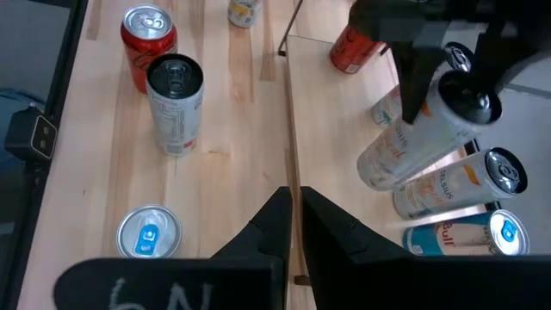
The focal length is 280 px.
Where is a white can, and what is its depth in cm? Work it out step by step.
Position in the image: (175, 84)
Edge pixels: (150, 105), (201, 105)
Apparent span = 201 - 150 = 51 px
True span: about 5.1 cm
Distance = focal length * true span / apparent span = 280 * 5.1 / 51 = 28.0 cm
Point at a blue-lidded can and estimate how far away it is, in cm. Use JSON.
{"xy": [486, 233], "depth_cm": 29.2}
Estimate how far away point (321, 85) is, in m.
0.474
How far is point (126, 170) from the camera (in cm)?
37.7
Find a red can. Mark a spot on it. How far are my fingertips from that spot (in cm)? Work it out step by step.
Where the fingertips would meet: at (300, 200), depth: about 10.9 cm
Red can: at (355, 48), depth: about 44.0 cm
Ahead = object depth - fingertip depth = 44.0 - 10.9 = 33.1 cm
Right of the fingertips: about 11.8 cm
Down from the fingertips: about -18.3 cm
Distance = sqrt(ahead^2 + right^2 + down^2) = sqrt(33.1^2 + 11.8^2 + (-18.3)^2) = 39.6 cm
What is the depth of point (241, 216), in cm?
39.8
